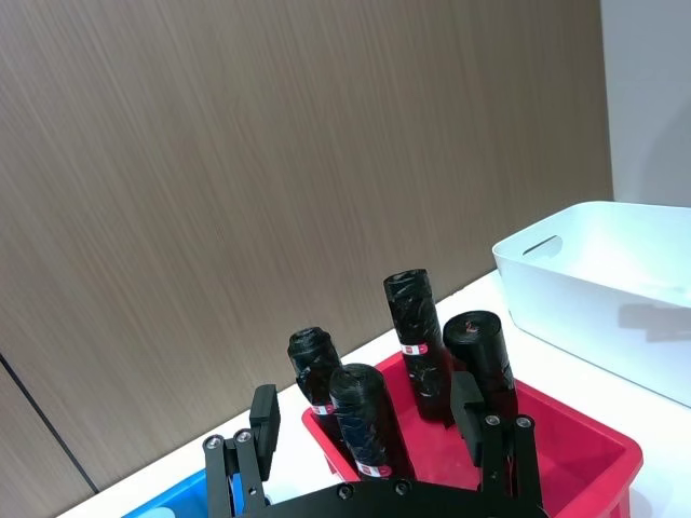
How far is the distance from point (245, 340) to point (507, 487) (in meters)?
0.468

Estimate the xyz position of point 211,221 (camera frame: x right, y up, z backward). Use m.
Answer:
(-0.167, 0.039, -0.522)

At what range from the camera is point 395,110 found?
605 mm

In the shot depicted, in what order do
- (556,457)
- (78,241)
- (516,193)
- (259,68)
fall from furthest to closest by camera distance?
1. (516,193)
2. (259,68)
3. (78,241)
4. (556,457)

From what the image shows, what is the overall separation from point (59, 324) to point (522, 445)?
0.496 m

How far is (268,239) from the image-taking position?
1.829 ft

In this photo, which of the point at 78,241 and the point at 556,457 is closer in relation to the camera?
the point at 556,457

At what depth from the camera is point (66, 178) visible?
449mm

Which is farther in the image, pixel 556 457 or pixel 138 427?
pixel 138 427

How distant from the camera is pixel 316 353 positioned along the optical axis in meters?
0.378

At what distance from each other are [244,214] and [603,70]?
703mm

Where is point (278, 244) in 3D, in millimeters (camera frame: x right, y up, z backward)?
(-92, 12, -565)

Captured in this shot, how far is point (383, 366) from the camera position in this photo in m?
0.465

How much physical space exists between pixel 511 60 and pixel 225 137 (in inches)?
18.61

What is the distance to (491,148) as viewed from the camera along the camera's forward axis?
2.279 ft

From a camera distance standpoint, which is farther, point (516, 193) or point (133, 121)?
point (516, 193)

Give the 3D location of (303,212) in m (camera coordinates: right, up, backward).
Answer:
(-0.059, 0.055, -0.573)

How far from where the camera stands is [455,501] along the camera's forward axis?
13.0 centimetres

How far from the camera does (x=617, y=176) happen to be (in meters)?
0.833

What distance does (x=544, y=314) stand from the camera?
0.508 metres

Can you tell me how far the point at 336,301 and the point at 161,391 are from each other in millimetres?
256

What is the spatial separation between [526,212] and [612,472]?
547 mm

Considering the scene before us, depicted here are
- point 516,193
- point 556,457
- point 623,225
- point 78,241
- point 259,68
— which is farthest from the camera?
point 516,193
